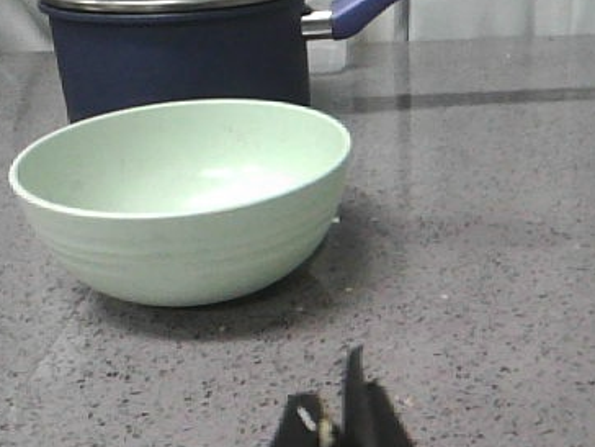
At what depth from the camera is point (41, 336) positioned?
12.24 inches

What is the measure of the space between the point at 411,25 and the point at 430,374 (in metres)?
0.52

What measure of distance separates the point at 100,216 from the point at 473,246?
0.551ft

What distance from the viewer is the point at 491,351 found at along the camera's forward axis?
28.2 cm

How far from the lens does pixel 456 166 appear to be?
1.460 ft

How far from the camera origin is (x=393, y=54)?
27.34 inches

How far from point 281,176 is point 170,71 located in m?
0.12

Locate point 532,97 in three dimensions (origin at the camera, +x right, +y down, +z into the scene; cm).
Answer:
(16.3, -8.8, 55.7)

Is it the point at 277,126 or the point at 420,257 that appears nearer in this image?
the point at 420,257

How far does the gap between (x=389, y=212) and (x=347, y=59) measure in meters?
0.32

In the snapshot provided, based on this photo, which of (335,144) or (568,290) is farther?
(335,144)

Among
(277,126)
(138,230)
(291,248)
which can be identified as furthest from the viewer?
(277,126)

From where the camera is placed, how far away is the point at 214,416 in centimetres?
25.9

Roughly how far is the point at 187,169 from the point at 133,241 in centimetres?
12.1

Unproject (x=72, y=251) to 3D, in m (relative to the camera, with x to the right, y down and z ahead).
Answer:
(-0.079, 0.010, 0.288)

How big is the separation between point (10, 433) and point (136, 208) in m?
0.14

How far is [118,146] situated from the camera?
14.82 inches

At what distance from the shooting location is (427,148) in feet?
1.56

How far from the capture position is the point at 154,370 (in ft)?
0.93

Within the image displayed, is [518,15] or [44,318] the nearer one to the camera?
[44,318]

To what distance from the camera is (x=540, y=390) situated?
260 millimetres

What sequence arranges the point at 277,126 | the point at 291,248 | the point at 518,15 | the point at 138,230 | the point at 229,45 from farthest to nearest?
the point at 518,15, the point at 229,45, the point at 277,126, the point at 291,248, the point at 138,230

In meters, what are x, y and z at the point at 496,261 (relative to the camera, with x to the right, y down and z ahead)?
(0.085, 0.016, 0.342)
